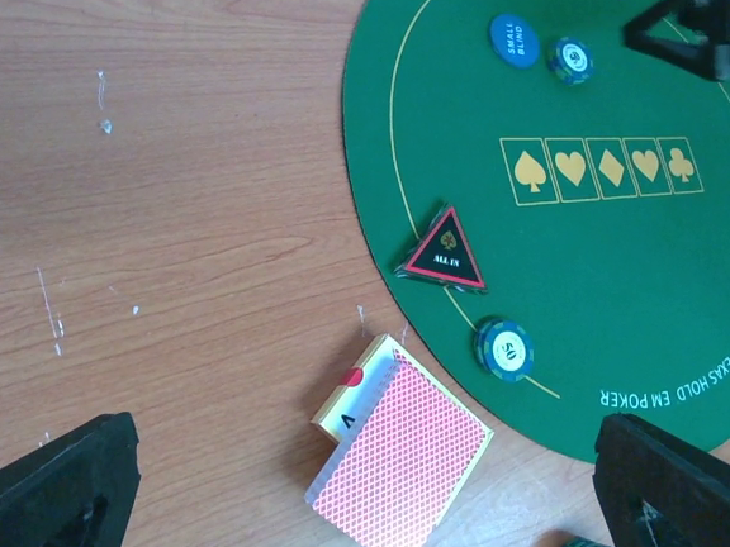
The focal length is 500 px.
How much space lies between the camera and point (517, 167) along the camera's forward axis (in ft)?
1.25

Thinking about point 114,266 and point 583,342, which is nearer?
point 114,266

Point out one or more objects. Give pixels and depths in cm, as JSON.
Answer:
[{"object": "deck", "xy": [404, 465], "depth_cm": 26.4}]

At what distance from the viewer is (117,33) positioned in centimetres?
29.0

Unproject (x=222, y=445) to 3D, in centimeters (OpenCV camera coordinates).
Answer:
(-7.6, 9.1, 26.3)

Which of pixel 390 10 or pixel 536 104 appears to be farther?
pixel 536 104

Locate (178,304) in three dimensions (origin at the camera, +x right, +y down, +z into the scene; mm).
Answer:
(-103, 17, 271)

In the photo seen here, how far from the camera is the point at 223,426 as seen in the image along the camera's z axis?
0.871ft

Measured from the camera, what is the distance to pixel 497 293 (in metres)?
0.35

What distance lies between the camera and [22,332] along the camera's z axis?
241mm

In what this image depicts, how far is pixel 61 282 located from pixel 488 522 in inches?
11.17

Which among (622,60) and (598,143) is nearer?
(598,143)

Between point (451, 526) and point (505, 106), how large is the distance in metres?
0.30

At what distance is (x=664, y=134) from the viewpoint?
0.46 metres

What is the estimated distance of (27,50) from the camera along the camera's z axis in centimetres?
27.0

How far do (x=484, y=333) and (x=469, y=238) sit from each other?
6.8 centimetres

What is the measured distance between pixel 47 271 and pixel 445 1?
1.130 ft

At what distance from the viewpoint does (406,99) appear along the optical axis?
0.36 meters
